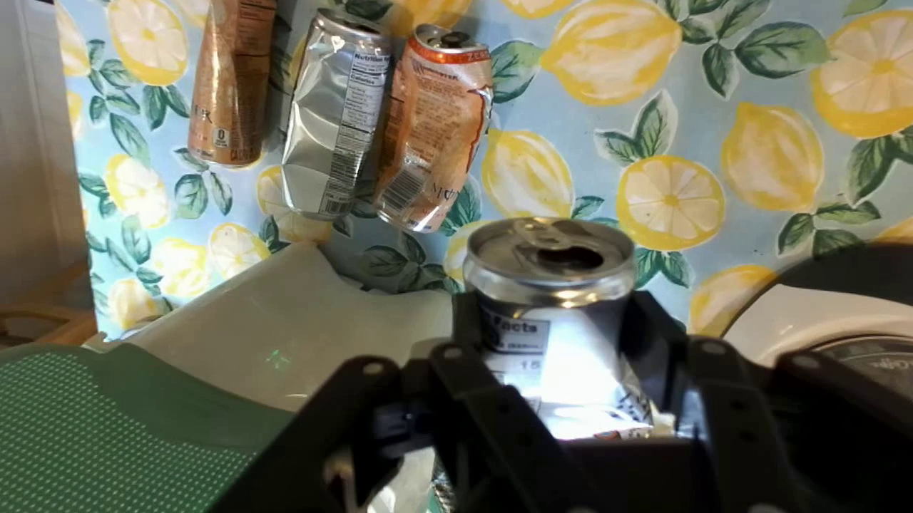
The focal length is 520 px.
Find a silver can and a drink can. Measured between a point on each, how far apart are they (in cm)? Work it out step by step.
Silver can: at (337, 97), depth ≈ 38.5 cm
Drink can: at (442, 79), depth ≈ 36.5 cm
Gap in the image plane ≈ 7.8 cm
Depth gap = 38.5 − 36.5 = 2.0 cm
Straight-line distance = √(gap in the image plane² + depth gap²) = √(7.8² + 2.0²) = 8.1 cm
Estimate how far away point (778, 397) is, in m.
0.12
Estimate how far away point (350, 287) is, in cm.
47.3
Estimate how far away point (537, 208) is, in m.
0.43
